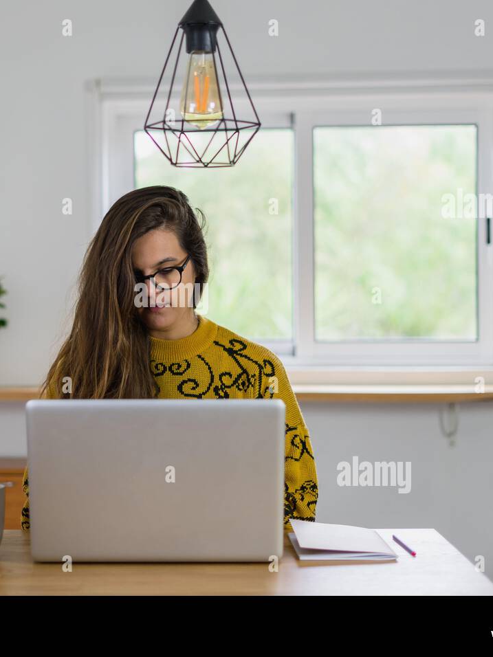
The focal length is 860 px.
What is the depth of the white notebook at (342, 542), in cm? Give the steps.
Opposite edges: (289, 539), (395, 551)
True size ≈ 17.1 cm
Size in pixels = √((395 − 289)² + (551 − 539)²) = 107 px
Depth = focal length × true size ÷ size in pixels = 860 × 17.1 ÷ 107 = 137.4 cm
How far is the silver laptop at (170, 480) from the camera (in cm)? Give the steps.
Opposite edges: (26, 477), (283, 477)
True size ≈ 37.1 cm
Size in pixels = 283 − 26 = 257 px
Depth = focal length × true size ÷ size in pixels = 860 × 37.1 ÷ 257 = 124.1 cm
